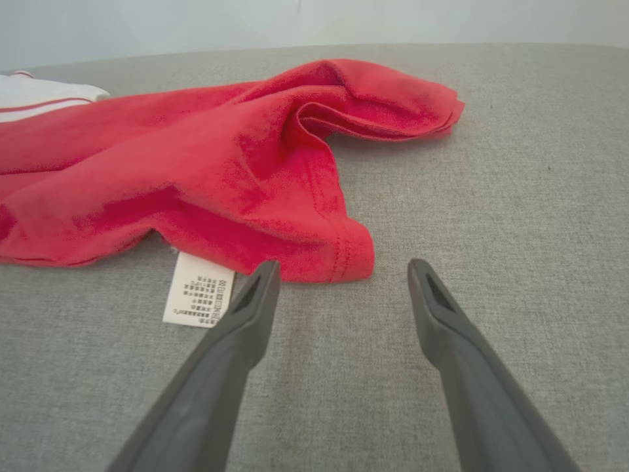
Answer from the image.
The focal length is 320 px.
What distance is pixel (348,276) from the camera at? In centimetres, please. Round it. Measured from the camera, pixel (348,276) is 15 centimetres away.
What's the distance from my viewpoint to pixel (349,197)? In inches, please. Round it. The distance between the lens and pixel (349,197) is 7 inches.
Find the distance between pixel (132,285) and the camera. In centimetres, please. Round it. Measured from the camera, pixel (132,285) is 17 centimetres away.
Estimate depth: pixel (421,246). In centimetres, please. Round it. Pixel (421,246) has a depth from the camera of 16 centimetres.
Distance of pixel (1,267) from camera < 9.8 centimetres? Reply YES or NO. NO
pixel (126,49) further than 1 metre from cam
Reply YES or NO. NO
